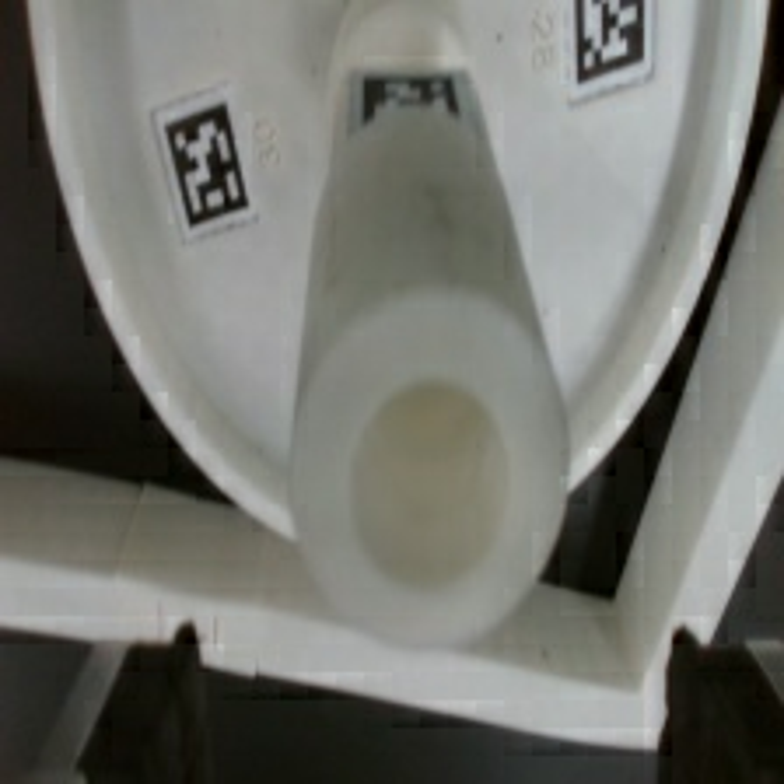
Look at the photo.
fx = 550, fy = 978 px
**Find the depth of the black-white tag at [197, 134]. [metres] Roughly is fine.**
0.17

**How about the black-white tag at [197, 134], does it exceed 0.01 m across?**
Yes.

